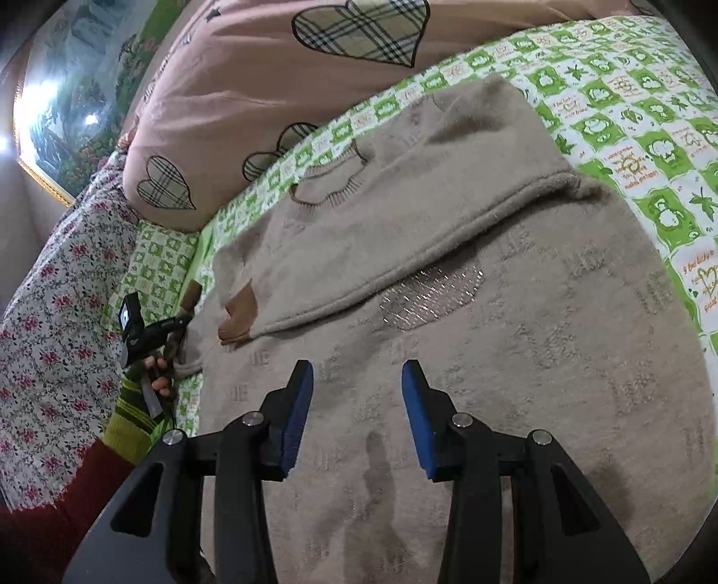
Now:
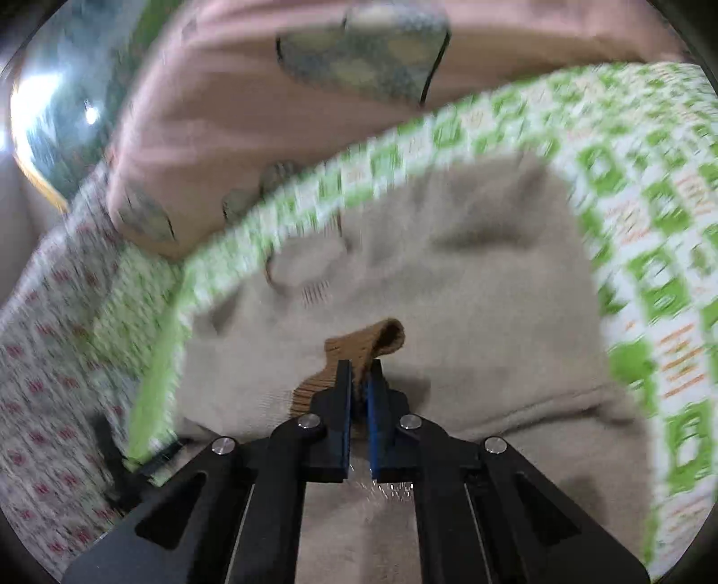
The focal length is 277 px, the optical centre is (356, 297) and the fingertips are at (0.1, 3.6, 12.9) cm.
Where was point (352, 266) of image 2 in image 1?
[369, 171]
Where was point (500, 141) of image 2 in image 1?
[474, 79]
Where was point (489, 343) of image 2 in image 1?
[479, 182]
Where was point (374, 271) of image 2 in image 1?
[388, 167]
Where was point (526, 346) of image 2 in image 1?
[506, 177]
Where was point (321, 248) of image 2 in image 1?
[341, 168]
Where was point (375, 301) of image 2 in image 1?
[392, 181]
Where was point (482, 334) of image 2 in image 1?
[473, 178]
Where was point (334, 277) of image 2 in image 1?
[354, 181]
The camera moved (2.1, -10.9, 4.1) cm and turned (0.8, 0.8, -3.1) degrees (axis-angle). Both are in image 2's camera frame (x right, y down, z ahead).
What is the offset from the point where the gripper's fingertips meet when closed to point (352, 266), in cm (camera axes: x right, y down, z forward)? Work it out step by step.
Match in image 1: (369, 171)
Lens distortion: too large to triangulate
Depth ~ 24.9 cm
Right of the camera = (x - centre x) * depth / focal length = (352 - 356) * 24.9 / 277 = -0.4 cm
Down from the camera = (y - centre y) * depth / focal length = (266 - 297) * 24.9 / 277 = -2.8 cm
Offset = (right, down, depth) - fingertips = (-0.4, -2.8, 24.9) - (0.1, 3.6, 12.9) = (-0.5, -6.4, 12.0) cm
Between the fingers? no
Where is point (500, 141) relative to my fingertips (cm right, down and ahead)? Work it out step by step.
Match in image 1: (474, 79)
Lens distortion: too large to triangulate
Depth ~ 20.5 cm
Right of the camera ~ 13.7 cm
Down from the camera ~ -14.7 cm
Offset = (right, down, depth) - fingertips = (13.7, -14.7, 20.5) - (0.1, 3.6, 12.9) = (13.6, -18.3, 7.6) cm
Between the fingers? no
